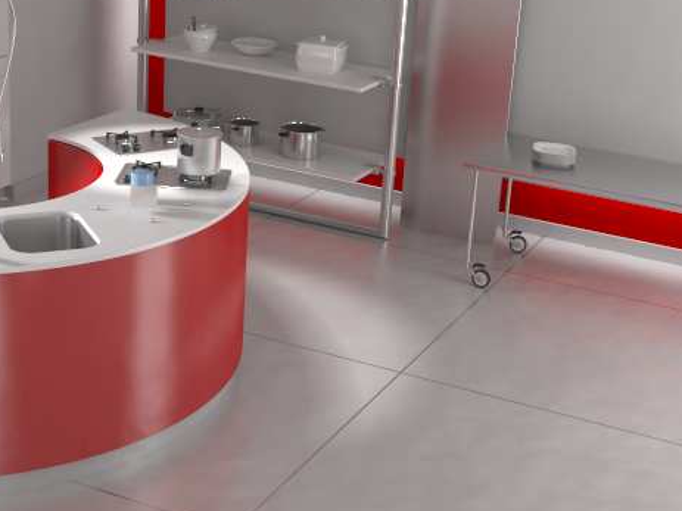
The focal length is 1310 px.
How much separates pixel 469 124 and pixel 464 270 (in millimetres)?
858

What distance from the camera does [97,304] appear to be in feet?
15.3

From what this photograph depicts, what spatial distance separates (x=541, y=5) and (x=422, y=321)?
6.34 ft

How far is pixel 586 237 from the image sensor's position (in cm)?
765

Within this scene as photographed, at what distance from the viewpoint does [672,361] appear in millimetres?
6190

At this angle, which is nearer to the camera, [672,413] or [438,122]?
[672,413]

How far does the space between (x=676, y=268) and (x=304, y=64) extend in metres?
2.42

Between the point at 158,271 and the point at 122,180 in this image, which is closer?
the point at 158,271

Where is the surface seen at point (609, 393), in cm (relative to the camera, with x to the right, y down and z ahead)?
(120, 62, 582)

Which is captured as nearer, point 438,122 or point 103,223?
point 103,223

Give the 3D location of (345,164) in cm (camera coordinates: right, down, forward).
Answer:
(3, -52, 747)

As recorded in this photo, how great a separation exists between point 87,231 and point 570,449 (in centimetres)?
211

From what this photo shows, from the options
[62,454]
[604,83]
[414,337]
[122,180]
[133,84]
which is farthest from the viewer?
[133,84]

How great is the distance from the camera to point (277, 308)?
21.3 feet

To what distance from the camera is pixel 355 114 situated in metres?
7.76

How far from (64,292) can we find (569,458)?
2.11m

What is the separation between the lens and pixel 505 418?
5538 mm

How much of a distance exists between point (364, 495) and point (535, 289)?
2375 millimetres

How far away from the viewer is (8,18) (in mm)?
7403

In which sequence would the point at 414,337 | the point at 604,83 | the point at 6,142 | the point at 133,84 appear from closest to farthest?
the point at 414,337 → the point at 604,83 → the point at 6,142 → the point at 133,84

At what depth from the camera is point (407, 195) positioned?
25.2 feet

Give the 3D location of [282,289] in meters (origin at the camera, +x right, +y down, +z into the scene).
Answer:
(-0.30, 0.17, 6.74)

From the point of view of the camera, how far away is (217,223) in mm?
5070
